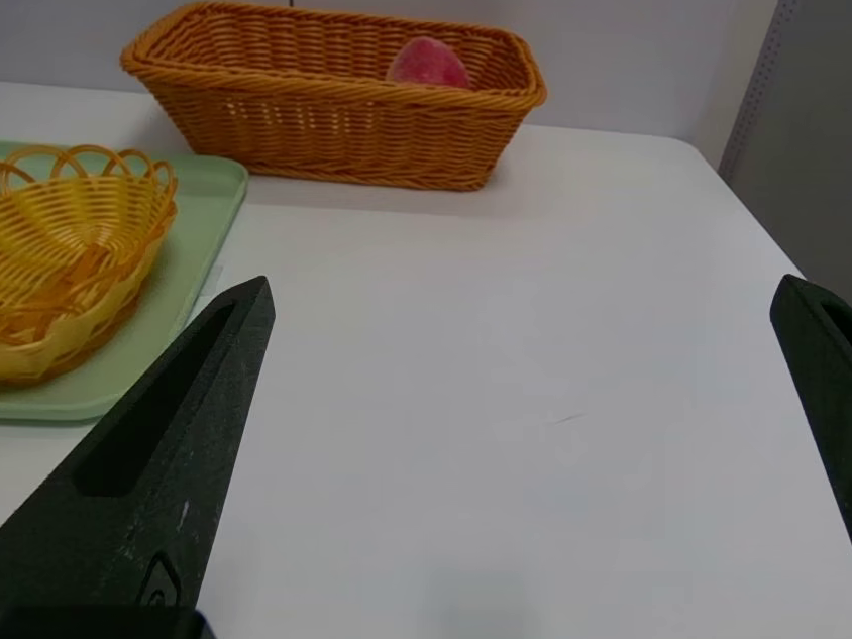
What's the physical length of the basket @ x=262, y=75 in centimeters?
25.5cm.
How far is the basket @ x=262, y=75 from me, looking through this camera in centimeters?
42.7cm.
